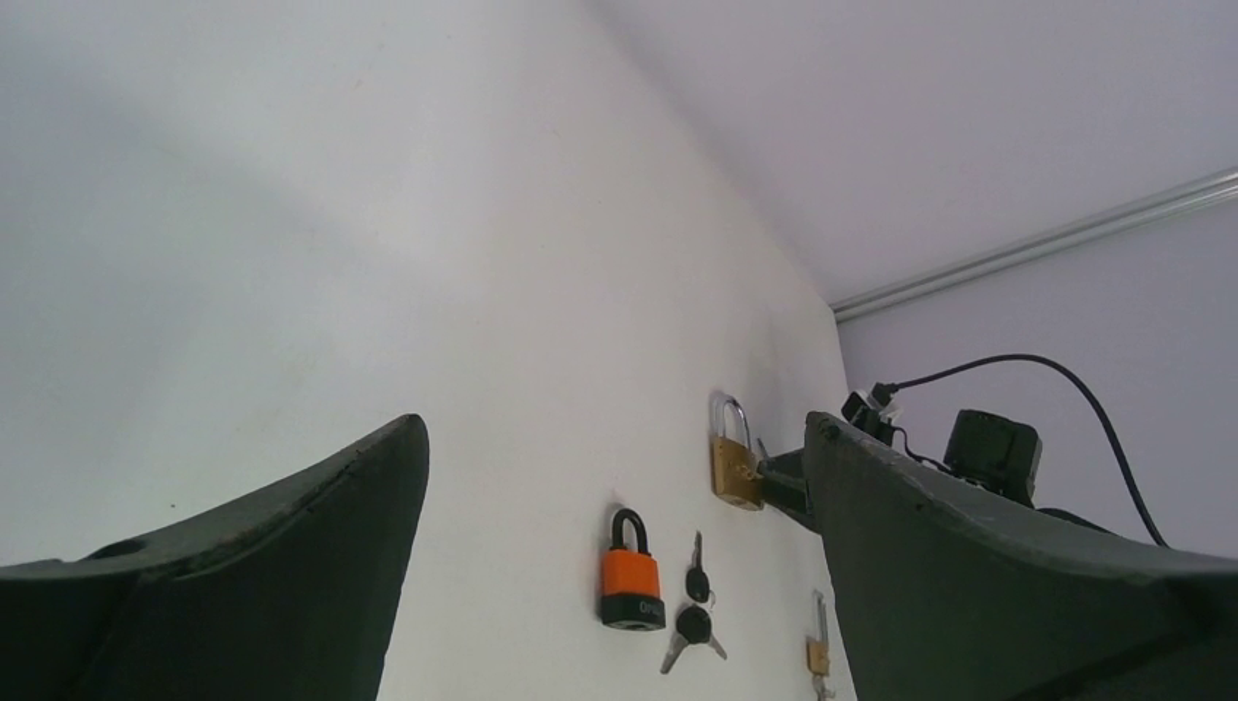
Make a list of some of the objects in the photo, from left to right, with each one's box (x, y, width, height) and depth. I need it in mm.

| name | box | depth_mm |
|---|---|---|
| orange and black padlock | [600, 508, 66, 123] | 363 |
| black key | [685, 532, 26, 71] | 454 |
| brass padlock | [806, 591, 23, 87] | 585 |

